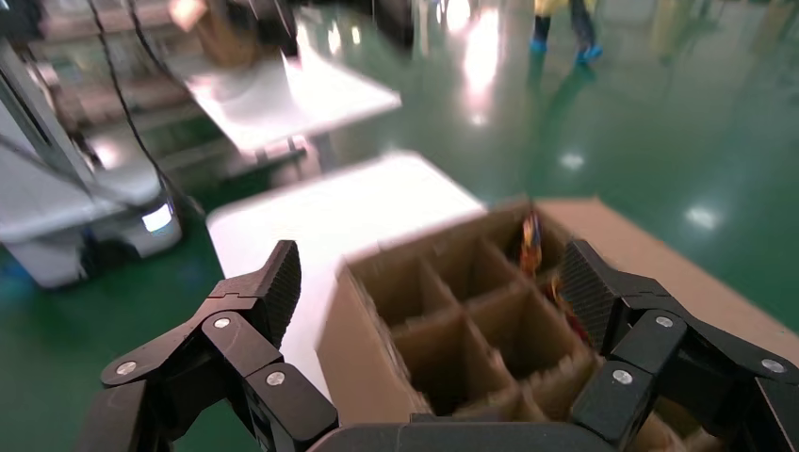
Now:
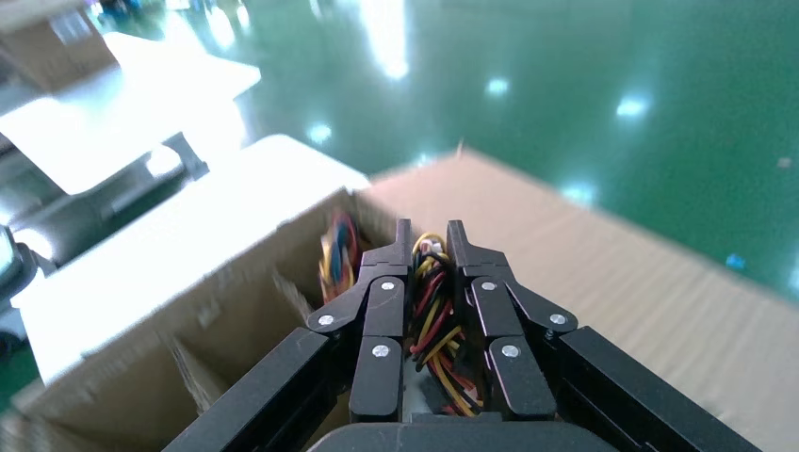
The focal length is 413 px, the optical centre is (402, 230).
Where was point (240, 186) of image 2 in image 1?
[380, 182]
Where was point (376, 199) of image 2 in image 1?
[549, 213]
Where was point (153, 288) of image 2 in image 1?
[312, 239]
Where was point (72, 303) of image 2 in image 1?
[250, 233]
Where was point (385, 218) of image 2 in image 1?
[553, 222]
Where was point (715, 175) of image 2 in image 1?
[782, 286]
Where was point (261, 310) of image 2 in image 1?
[461, 256]
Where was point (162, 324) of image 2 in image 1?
[419, 244]
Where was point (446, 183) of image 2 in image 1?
[588, 212]
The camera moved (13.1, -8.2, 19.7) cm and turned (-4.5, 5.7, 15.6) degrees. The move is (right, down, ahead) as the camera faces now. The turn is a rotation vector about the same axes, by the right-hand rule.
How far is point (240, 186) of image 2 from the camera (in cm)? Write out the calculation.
In image 1: (380, 182)
Lens distortion: small
Corrected for the turn = (380, 182) rotated by (4.5, -5.7, -15.6) degrees = (322, 162)
Disparity in x = 322 - 240 = 82 px
Pixels from centre = 322 - 402 = -80 px
Depth = (focal length · move right - pixels from centre · move ahead) / disparity = (413 · 13.1 - (-80) · 19.7) / 82 = (5410.3 - (-1576)) / 82 = 6986.3 / 82 = 85.2 cm
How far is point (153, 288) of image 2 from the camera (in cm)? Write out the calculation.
In image 1: (312, 239)
Lens distortion: small
Corrected for the turn = (312, 239) rotated by (4.5, -5.7, -15.6) degrees = (270, 237)
Disparity in x = 270 - 153 = 117 px
Pixels from centre = 270 - 402 = -132 px
Depth = (focal length · move right - pixels from centre · move ahead) / disparity = (413 · 13.1 - (-132) · 19.7) / 117 = (5410.3 - (-2600.4)) / 117 = 8010.7 / 117 = 68.5 cm
